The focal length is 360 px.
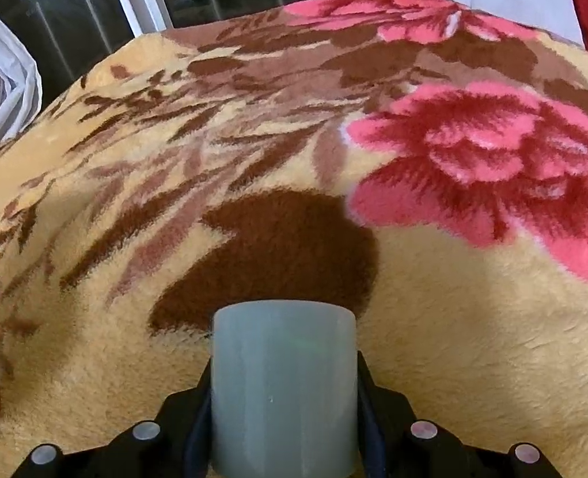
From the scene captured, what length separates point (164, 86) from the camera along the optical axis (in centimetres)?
33.2

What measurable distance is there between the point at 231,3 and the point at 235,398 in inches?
24.73

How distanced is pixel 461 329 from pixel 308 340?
0.225 feet

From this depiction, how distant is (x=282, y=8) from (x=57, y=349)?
476 millimetres

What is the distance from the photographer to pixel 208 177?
0.661 ft

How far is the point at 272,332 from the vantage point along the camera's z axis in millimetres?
85

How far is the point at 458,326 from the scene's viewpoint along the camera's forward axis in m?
0.120

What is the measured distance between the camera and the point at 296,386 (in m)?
0.081

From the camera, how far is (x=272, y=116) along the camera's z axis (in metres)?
0.239

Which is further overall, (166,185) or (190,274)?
(166,185)

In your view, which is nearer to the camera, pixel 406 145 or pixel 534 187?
pixel 534 187

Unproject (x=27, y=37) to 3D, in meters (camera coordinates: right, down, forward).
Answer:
(-0.529, -0.434, 0.479)

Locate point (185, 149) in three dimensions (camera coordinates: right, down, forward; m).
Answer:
(-0.073, -0.062, 0.228)

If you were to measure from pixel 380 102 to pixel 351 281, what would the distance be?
0.143 metres

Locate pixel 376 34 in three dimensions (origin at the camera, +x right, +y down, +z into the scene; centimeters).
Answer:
(8.4, -21.3, 31.5)

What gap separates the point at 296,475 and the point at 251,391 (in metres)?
0.024

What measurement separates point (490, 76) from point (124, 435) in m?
0.314

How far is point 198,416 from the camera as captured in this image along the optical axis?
0.078 m

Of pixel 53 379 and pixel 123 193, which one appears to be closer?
pixel 53 379

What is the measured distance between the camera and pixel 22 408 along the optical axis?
0.124 meters

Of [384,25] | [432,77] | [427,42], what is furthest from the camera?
[384,25]

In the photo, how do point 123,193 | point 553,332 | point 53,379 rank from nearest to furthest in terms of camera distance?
point 553,332 < point 53,379 < point 123,193

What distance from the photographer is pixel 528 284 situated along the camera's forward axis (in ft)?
0.408
